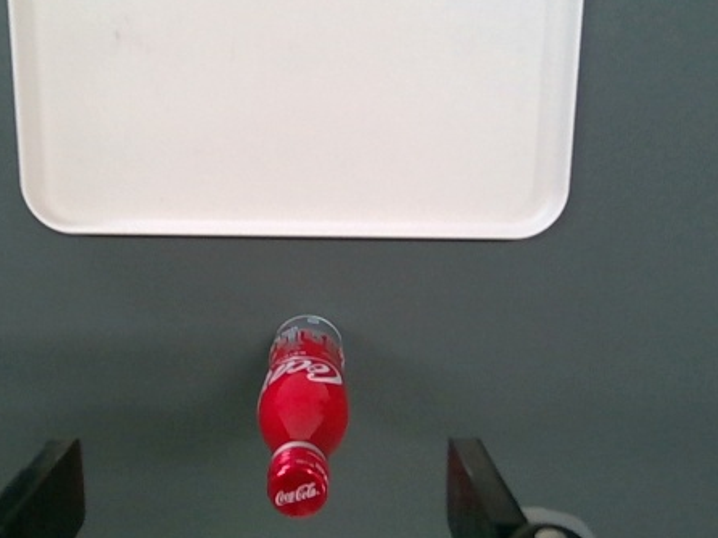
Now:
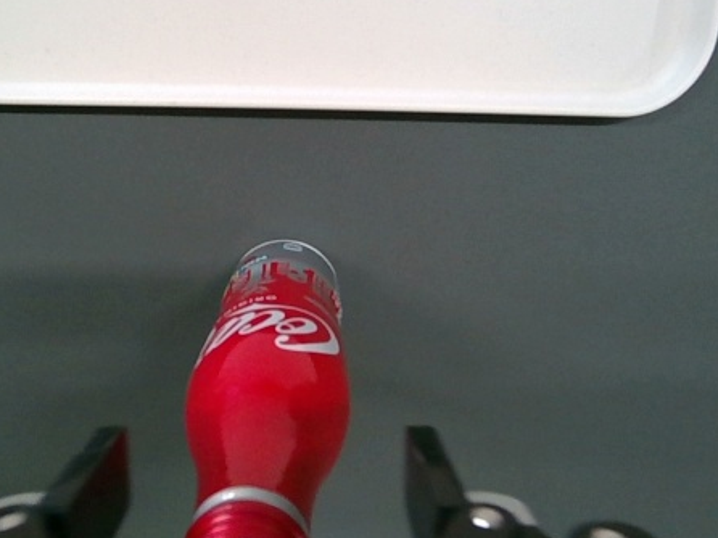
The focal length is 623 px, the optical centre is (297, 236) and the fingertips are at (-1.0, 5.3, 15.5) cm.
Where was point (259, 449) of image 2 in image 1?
[301, 425]
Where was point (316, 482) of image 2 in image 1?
[331, 447]
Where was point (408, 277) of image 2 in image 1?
[386, 338]
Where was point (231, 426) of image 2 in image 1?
[286, 416]
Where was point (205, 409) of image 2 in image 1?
[272, 410]
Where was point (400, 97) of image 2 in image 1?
[378, 226]
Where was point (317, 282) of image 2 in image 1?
[329, 343]
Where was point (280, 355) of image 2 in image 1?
[310, 383]
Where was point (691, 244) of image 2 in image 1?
[569, 316]
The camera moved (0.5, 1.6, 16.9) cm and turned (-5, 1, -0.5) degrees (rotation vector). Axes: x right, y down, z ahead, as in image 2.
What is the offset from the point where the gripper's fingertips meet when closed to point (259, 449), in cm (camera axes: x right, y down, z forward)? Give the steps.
In image 1: (301, 425)
Lens distortion: small
Corrected for the turn = (301, 425) rotated by (5, -1, 0.5) degrees = (289, 367)
Shift in y = 367 - 449 = -82 px
Pixels from centre = 367 - 236 = 131 px
Depth = (focal length * move down - pixels from centre * move ahead) / shift = (623 * 1.6 - 131 * 16.9) / (-82) = (996.8 - 2213.9) / (-82) = -1217.1 / (-82) = 14.8 cm
Right of the camera = (x - centre x) * depth / focal length = (259 - 297) * 14.8 / 623 = -0.9 cm
Down from the camera = (y - centre y) * depth / focal length = (449 - 236) * 14.8 / 623 = 5.1 cm
Offset = (right, down, depth) - fingertips = (-0.9, 5.1, 14.8) - (-1.0, 5.3, 15.5) = (0.1, -0.2, -0.7) cm
If I closed now, would that point be between the fingertips? yes
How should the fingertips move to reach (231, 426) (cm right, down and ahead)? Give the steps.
In image 1: (286, 416)
Lens distortion: small
Corrected for the turn = (286, 416) rotated by (5, -1, 0.5) degrees = (274, 358)
Shift in y = 358 - 426 = -68 px
Pixels from centre = 358 - 236 = 122 px
Depth = (focal length * move down - pixels from centre * move ahead) / shift = (623 * 1.6 - 122 * 16.9) / (-68) = (996.8 - 2061.8) / (-68) = -1065 / (-68) = 15.7 cm
Right of the camera = (x - centre x) * depth / focal length = (231 - 297) * 15.7 / 623 = -1.7 cm
Down from the camera = (y - centre y) * depth / focal length = (426 - 236) * 15.7 / 623 = 4.8 cm
Offset = (right, down, depth) - fingertips = (-1.7, 4.8, 15.7) - (-1.0, 5.3, 15.5) = (-0.7, -0.5, 0.2) cm
If I closed now, would that point be between the fingertips? yes
